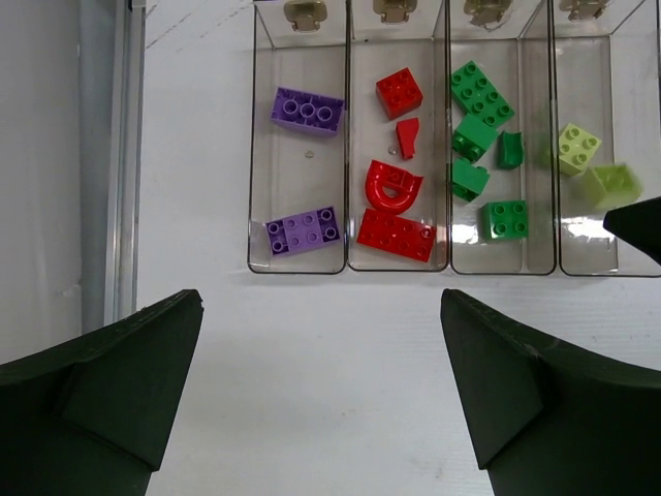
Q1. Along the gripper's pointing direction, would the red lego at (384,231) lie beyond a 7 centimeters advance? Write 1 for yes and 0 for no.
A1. 1

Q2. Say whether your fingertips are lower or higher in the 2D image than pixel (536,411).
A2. higher

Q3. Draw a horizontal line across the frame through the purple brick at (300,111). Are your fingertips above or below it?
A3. below

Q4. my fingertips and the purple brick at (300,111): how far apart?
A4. 25.7 centimeters

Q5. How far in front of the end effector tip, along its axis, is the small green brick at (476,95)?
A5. 25.5 centimeters

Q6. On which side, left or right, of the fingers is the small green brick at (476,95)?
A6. right

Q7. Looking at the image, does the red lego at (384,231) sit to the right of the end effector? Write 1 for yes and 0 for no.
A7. 1

